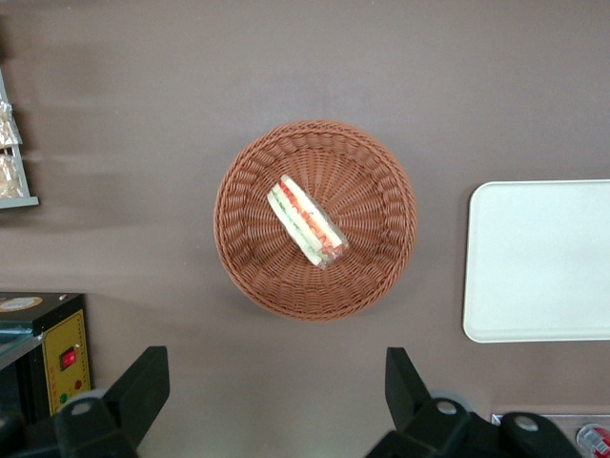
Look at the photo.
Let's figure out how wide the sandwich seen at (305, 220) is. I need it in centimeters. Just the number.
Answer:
5.5
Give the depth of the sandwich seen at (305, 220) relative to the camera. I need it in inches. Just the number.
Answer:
19.3
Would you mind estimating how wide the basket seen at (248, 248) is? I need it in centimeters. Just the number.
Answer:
29.2
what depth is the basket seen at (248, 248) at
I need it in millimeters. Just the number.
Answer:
583
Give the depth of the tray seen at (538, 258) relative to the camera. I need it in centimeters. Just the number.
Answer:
59.6
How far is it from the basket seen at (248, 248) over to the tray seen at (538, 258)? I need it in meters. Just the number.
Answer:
0.469
